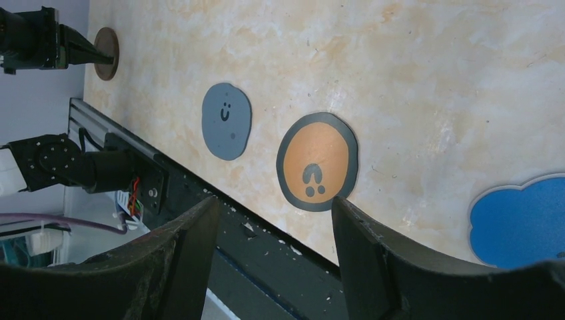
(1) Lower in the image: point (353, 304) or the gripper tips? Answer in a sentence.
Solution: Point (353, 304) is lower in the image.
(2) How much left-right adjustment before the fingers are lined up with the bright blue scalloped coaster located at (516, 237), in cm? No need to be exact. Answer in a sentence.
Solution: The left-right offset of the bright blue scalloped coaster located at (516, 237) with respect to the end effector is 15 centimetres right.
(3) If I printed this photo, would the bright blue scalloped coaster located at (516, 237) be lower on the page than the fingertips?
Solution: Yes.
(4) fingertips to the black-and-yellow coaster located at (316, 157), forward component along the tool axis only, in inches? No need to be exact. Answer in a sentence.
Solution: Counting only the direction the gripper points, the black-and-yellow coaster located at (316, 157) is ahead of the jaw tips by 4 inches.
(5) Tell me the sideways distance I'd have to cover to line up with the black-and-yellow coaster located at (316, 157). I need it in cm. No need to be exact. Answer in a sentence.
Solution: Laterally, the black-and-yellow coaster located at (316, 157) lies away from the gripper tips by 3 centimetres right.
